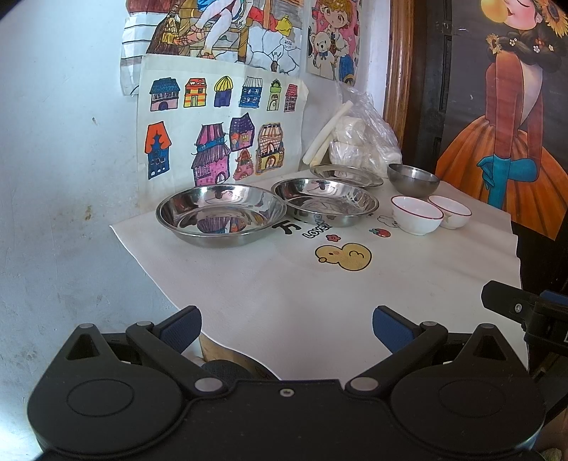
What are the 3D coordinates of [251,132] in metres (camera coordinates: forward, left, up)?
(0.459, 0.065, 0.209)

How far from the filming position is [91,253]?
304 mm

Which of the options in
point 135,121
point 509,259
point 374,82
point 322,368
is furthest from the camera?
point 374,82

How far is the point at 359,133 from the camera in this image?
23.13 inches

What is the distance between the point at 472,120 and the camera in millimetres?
711

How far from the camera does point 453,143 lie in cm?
79.8

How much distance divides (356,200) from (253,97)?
26.1 cm

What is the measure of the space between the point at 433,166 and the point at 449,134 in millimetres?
146

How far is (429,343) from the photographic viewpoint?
0.244 feet

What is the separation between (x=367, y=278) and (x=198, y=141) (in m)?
0.321

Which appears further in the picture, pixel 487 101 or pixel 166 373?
pixel 487 101

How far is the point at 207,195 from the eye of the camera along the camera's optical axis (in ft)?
1.220

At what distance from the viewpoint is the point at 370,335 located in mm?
198

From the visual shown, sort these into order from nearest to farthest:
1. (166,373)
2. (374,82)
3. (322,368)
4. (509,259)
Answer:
(166,373) < (322,368) < (509,259) < (374,82)

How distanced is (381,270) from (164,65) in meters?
0.392

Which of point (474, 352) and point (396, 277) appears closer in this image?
point (474, 352)

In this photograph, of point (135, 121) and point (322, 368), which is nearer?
point (322, 368)

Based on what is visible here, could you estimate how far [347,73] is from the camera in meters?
0.617

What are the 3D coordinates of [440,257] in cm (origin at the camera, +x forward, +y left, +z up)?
(31.4, -20.6, -1.8)

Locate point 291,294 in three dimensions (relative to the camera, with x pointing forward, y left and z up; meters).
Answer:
(0.236, -0.005, -0.045)

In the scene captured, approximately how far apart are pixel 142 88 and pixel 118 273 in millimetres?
274

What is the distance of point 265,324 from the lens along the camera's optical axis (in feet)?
0.666

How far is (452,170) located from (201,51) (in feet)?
3.054
